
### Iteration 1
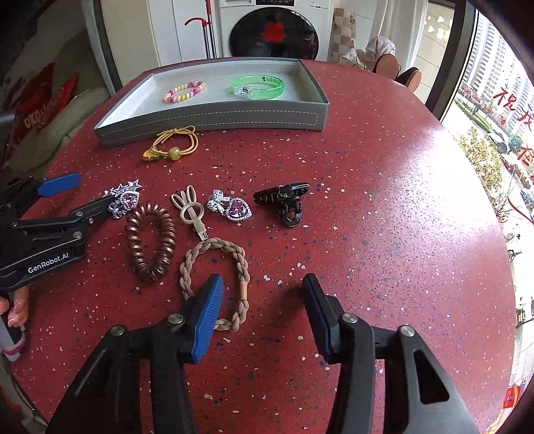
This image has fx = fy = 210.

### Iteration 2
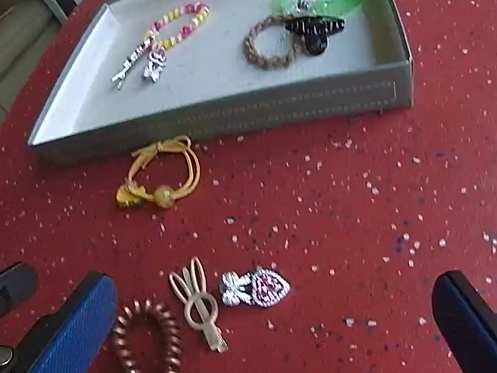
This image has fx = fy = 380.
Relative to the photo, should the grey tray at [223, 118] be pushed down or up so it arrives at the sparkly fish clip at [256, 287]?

down

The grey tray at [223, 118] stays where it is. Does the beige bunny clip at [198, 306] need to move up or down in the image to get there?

up

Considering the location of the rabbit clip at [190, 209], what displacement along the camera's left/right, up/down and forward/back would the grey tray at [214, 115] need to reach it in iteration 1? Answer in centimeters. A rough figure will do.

0 cm to the left, then 10 cm down, then 4 cm back

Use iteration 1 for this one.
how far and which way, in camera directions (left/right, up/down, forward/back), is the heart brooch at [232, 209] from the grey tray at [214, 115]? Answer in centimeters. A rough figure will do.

3 cm to the right, then 10 cm down, then 4 cm back

